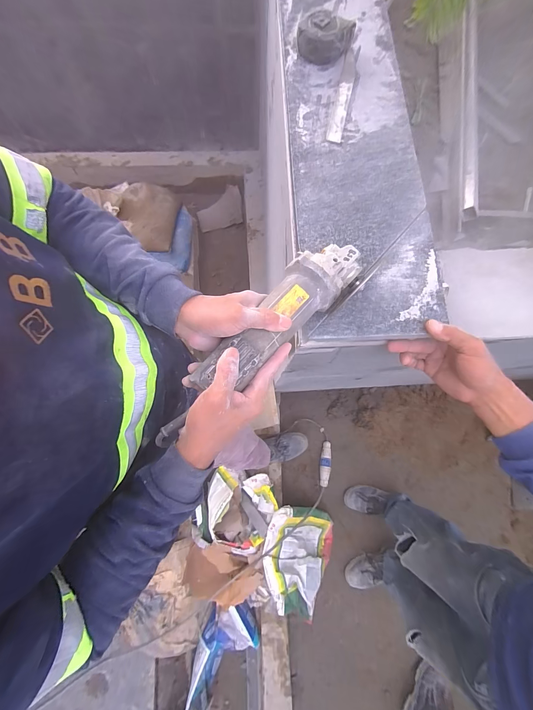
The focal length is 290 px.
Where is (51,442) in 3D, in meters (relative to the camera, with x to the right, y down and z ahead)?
(-0.159, 0.065, 0.211)

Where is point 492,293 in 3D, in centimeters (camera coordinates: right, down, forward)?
(39.9, -10.8, 50.3)

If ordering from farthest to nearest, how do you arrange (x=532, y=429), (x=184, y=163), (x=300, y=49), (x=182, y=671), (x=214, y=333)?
(x=184, y=163) → (x=182, y=671) → (x=300, y=49) → (x=532, y=429) → (x=214, y=333)

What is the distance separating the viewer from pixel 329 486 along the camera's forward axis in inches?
55.40

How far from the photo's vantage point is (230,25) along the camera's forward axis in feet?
3.70

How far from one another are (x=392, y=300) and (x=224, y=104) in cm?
160.7

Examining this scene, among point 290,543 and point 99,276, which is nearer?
point 99,276

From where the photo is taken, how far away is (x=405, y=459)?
136.3cm

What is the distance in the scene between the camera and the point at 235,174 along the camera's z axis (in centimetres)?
168.4

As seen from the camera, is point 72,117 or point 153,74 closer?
point 153,74

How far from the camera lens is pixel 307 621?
1.21 m

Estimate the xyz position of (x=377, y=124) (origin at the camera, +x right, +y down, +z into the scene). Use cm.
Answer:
(19.1, -39.7, 49.1)

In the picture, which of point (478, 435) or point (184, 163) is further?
point (184, 163)

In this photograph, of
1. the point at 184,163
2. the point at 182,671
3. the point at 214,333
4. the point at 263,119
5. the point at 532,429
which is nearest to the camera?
the point at 214,333

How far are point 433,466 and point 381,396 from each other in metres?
0.42

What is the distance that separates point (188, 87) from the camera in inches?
53.06

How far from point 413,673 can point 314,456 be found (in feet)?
3.11

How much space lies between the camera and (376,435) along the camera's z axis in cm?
144.1

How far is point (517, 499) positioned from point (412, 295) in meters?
1.66

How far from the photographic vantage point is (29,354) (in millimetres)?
219

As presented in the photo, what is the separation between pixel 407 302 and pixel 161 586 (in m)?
1.32

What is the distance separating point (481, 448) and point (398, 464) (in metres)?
0.50

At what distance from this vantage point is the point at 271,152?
1.63 m
